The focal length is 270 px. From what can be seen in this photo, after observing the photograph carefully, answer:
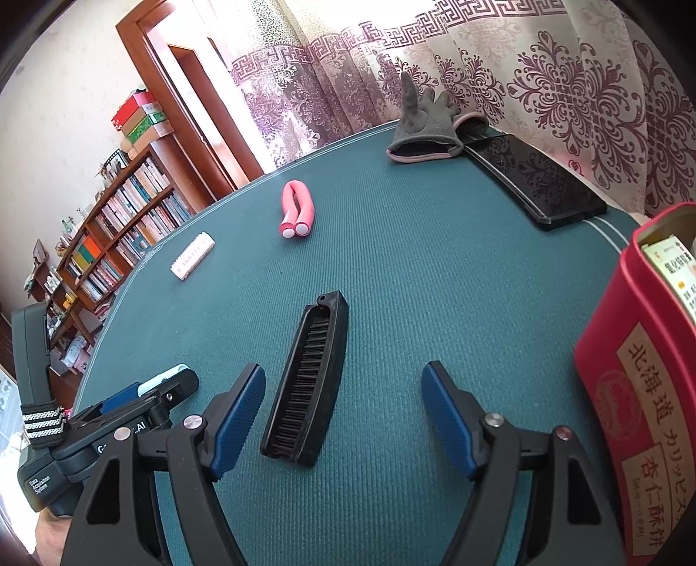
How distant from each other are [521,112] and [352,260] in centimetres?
27.4

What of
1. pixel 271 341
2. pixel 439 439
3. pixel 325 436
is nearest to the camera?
pixel 439 439

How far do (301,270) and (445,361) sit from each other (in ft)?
0.464

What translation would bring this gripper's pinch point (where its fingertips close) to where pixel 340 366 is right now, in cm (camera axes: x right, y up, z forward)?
(-0.2, -0.1, 1.1)

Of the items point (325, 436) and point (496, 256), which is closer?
point (325, 436)

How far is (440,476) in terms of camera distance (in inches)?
3.45

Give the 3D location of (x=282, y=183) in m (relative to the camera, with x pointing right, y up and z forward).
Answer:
(-0.097, 0.182, 0.394)

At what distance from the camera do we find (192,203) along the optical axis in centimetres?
119.4

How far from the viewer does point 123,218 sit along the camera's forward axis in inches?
46.79

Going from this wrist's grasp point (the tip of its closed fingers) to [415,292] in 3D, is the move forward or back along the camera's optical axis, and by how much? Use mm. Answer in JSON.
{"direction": "forward", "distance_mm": 29}

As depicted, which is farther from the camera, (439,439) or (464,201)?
(464,201)

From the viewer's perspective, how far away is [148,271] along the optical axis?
17.47 inches

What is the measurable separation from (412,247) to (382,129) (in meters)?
0.343

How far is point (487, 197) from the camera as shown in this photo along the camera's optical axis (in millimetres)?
188

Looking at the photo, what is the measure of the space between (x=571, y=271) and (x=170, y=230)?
169.3 cm

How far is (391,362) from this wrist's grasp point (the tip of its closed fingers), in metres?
0.025

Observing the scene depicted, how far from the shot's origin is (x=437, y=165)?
24.9cm

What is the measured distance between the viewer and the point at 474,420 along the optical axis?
0.237 feet

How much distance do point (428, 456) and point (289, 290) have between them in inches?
6.20

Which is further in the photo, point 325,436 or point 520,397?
point 325,436

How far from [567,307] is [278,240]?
0.852 feet

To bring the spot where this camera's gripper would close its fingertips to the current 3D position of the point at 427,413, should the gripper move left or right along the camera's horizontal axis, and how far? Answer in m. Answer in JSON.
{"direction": "right", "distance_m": 0.038}

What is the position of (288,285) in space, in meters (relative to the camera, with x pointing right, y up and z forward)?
(-0.044, 0.010, 0.215)

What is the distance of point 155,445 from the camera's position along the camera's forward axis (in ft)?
0.202

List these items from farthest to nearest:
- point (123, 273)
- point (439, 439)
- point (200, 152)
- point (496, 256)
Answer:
point (123, 273) > point (200, 152) > point (496, 256) > point (439, 439)

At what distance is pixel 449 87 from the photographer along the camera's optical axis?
13.22 inches

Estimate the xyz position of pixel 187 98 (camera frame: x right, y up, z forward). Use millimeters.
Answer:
(-875, 1120, 995)
